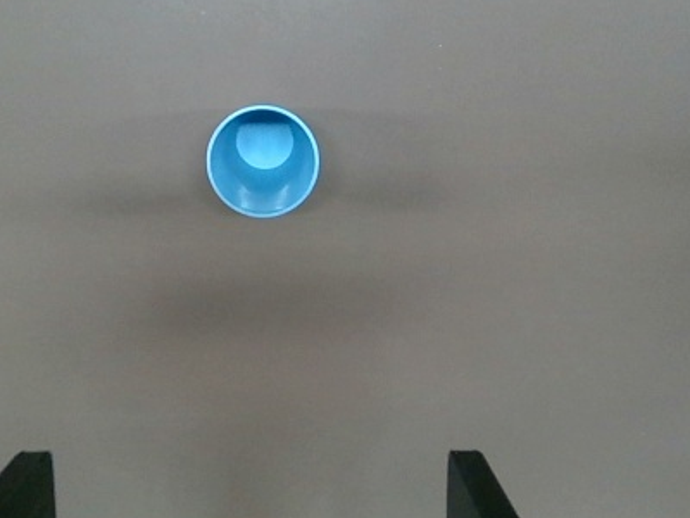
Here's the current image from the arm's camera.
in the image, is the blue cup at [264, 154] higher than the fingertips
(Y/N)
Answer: Y
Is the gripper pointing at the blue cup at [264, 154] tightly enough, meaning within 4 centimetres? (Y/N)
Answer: N
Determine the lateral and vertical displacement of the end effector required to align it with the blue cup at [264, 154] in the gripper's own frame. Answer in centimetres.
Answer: 1.6 left, then 7.6 up
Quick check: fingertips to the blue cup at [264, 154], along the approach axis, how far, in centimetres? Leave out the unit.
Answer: 40.7
